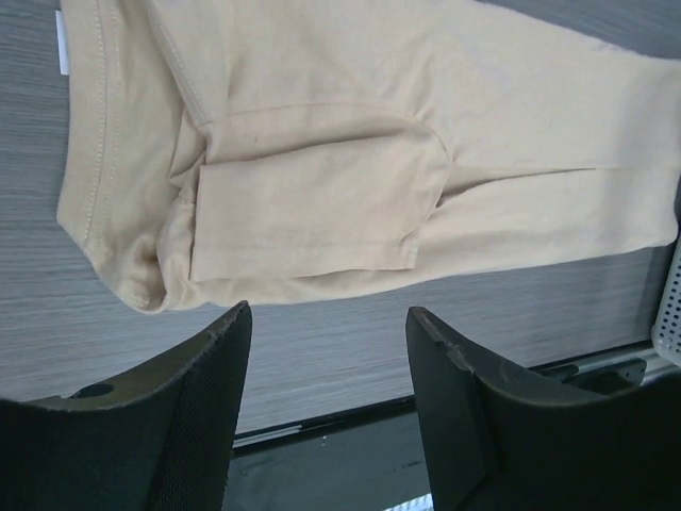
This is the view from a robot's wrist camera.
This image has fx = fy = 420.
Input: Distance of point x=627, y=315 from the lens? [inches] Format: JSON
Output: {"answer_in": 22.2}
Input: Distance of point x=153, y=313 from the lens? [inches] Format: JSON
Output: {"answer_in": 10.5}
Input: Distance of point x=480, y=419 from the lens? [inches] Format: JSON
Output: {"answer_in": 3.0}
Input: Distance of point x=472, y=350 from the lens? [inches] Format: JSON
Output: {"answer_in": 3.8}
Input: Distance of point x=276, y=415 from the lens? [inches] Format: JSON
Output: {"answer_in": 13.1}
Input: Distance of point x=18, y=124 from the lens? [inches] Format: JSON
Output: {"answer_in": 8.4}
